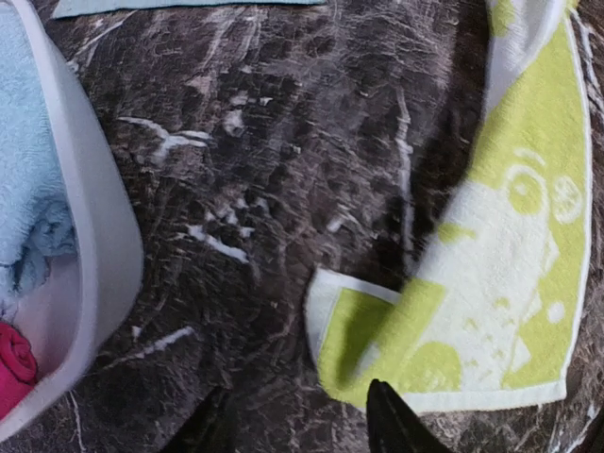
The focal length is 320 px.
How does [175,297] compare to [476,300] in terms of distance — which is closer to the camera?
[476,300]

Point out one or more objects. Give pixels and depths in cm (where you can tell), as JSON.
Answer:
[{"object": "pale blue cloth", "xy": [28, 189], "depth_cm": 10.0}, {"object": "pink towel", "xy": [14, 368]}]

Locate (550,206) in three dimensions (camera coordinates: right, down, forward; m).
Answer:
(0.153, -0.013, 0.150)

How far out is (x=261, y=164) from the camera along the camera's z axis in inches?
6.95

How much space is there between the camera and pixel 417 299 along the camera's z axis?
13.7cm

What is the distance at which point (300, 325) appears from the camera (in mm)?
173

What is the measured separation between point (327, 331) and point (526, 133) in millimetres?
157

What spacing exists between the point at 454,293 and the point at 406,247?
0.120 ft

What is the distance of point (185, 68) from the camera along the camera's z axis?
18.2 cm

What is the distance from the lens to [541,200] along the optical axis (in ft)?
0.48

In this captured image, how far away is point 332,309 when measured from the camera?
0.16m

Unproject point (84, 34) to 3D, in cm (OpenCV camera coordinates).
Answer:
(-17.1, -15.8, 19.3)

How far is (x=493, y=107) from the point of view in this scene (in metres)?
0.15

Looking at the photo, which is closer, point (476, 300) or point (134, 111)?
point (476, 300)

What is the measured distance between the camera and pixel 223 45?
7.09 inches

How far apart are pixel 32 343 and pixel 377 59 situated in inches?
12.85

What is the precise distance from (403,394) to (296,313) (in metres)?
0.08
